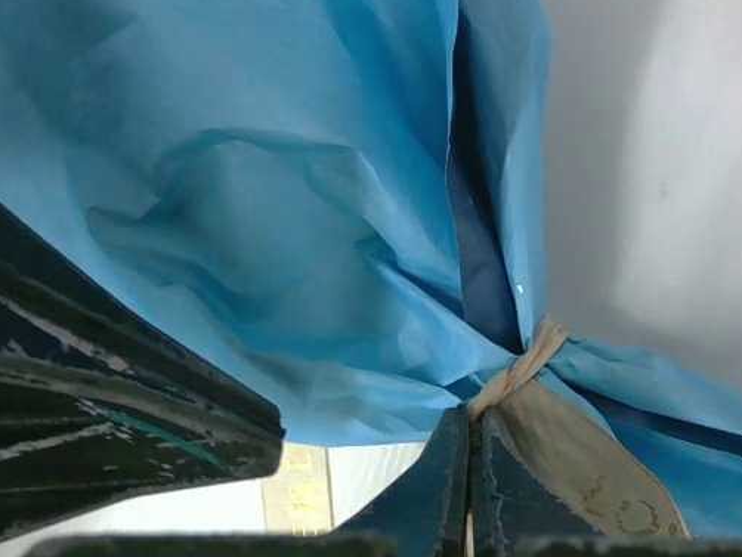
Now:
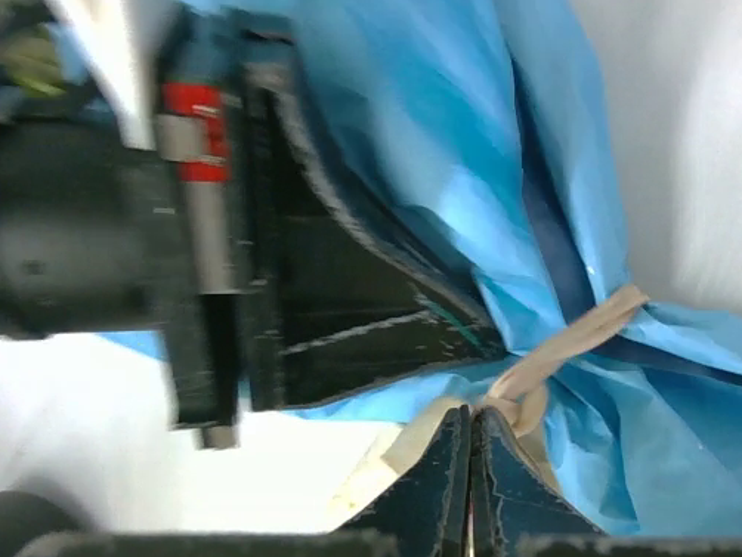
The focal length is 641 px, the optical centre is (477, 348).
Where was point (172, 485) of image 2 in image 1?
hidden
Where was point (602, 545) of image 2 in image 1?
on the gripper
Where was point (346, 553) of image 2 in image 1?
on the gripper
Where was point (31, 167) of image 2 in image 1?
out of view
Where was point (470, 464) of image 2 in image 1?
on the gripper
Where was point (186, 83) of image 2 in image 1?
out of view
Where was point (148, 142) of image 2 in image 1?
out of view
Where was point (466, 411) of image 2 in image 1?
on the gripper
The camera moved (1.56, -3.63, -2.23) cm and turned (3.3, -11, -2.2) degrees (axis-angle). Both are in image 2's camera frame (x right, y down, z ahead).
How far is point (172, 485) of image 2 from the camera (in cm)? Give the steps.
Match in image 1: hidden, so can't triangulate
Estimated depth ≈ 28.2 cm
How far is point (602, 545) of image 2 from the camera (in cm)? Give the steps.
Match in image 1: it moves with the camera, so can't triangulate
Estimated depth ≈ 3.4 cm
